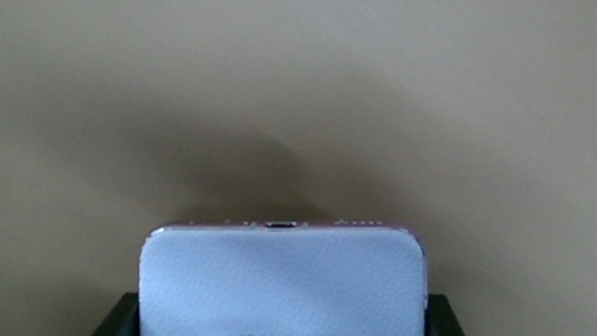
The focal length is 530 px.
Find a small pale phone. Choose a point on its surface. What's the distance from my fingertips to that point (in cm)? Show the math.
Where the fingertips would meet: pixel (284, 312), depth ~ 16.4 cm
Small pale phone: pixel (284, 325), depth ~ 12.8 cm
Forward = object depth - fingertip depth = 12.8 - 16.4 = -3.6 cm
Right of the fingertips ~ 0.2 cm
Down from the fingertips ~ -1.0 cm
Total distance = sqrt(forward**2 + right**2 + down**2) = sqrt((-3.6)**2 + 0.2**2 + (-1.0)**2) = 3.7 cm
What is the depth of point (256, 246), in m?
0.130
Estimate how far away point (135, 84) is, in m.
0.174
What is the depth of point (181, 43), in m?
0.172
